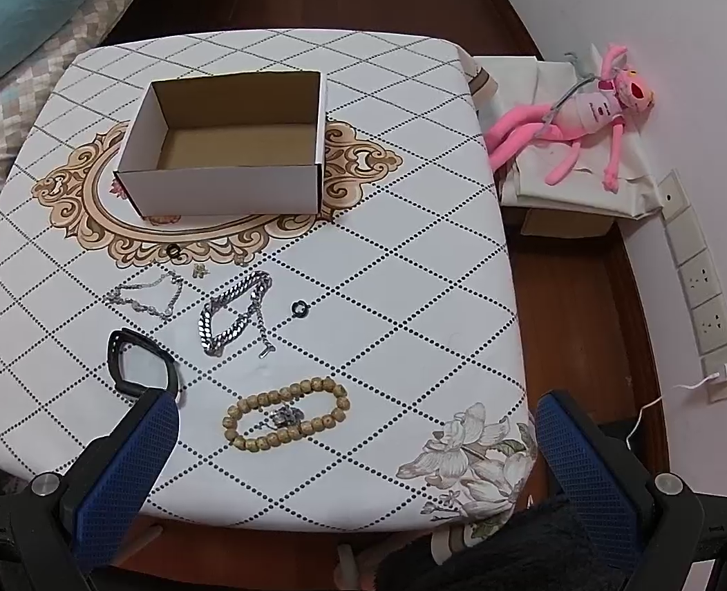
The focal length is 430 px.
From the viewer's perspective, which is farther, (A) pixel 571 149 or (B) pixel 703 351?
(A) pixel 571 149

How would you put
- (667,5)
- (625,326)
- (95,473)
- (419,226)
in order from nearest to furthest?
(95,473)
(419,226)
(667,5)
(625,326)

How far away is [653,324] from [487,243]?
61.4cm

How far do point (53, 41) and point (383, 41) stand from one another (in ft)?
1.726

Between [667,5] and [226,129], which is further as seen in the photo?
[667,5]

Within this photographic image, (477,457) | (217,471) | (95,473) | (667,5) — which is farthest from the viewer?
(667,5)

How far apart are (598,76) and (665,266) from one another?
41.7cm

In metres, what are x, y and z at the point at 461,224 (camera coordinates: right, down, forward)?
(0.091, -0.065, 0.385)

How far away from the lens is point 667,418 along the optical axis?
0.676 metres

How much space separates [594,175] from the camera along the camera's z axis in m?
0.748

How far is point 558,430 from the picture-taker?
95 mm

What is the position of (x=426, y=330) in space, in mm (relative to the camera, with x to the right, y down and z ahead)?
(51, 28, 345)

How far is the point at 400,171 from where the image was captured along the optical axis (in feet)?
1.322

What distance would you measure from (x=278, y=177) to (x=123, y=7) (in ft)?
2.145

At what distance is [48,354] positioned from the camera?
30.3cm

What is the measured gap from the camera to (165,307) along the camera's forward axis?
1.087 feet

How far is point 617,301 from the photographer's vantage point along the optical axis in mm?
845

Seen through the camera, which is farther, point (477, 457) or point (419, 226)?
point (419, 226)

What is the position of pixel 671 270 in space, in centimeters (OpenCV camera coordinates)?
(60.1, -3.9, 67.3)

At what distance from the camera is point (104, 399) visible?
0.974 ft

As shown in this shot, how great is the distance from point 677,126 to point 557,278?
0.423 metres

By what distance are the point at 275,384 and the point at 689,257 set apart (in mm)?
750

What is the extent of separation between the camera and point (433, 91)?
0.452 meters
